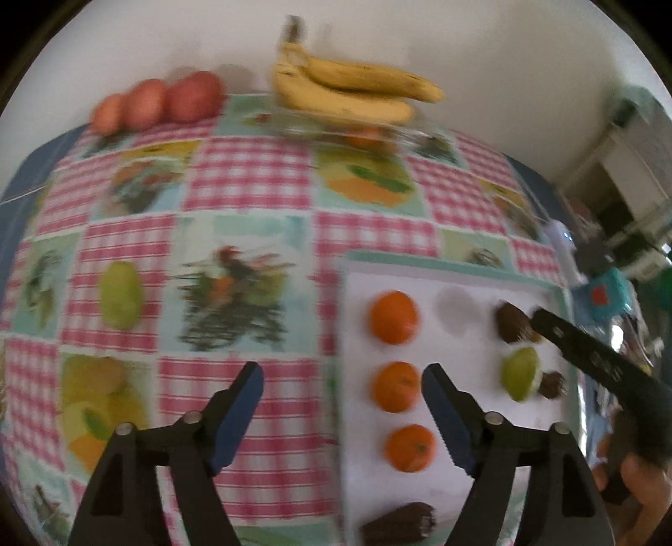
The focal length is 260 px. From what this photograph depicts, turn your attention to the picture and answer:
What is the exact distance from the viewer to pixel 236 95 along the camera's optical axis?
277 millimetres

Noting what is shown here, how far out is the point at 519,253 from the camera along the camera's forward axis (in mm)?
269

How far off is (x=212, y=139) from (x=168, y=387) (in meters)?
0.264

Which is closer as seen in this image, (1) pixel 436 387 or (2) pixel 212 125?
(1) pixel 436 387

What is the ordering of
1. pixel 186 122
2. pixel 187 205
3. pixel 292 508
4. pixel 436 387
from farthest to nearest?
1. pixel 186 122
2. pixel 187 205
3. pixel 292 508
4. pixel 436 387

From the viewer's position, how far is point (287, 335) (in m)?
0.180

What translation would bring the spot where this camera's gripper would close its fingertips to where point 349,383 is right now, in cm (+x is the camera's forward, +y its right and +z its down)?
(4.6, 0.7, 2.8)

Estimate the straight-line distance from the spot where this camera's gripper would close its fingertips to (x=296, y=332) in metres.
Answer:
0.061

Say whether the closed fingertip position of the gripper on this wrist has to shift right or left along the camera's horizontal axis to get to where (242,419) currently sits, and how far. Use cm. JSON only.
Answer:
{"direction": "left", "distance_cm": 3.5}

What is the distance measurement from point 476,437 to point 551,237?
426 mm

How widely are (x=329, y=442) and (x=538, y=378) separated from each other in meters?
0.191

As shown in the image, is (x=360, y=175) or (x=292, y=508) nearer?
(x=292, y=508)

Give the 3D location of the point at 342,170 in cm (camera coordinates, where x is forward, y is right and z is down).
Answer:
(24.6, 0.3, -13.0)

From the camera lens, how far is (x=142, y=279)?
0.165 m

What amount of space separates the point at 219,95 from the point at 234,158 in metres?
0.125

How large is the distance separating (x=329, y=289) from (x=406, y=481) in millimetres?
164

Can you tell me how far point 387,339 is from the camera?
0.173 metres

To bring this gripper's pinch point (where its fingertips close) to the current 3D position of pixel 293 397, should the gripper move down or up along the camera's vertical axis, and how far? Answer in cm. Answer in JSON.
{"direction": "down", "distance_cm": 3.5}

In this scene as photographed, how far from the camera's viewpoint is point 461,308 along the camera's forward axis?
220mm

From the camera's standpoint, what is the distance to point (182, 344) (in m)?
0.158

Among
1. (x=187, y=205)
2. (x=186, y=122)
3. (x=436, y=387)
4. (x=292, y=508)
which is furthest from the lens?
(x=186, y=122)

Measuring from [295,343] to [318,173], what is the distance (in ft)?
0.544

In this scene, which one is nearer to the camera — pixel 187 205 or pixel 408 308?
pixel 408 308

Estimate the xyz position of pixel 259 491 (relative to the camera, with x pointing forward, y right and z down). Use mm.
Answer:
(134, -56, 135)

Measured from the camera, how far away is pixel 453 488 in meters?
0.158

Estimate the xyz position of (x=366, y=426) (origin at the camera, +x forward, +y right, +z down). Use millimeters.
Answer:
(166, 18, 93)

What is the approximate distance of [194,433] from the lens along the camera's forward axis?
0.197ft
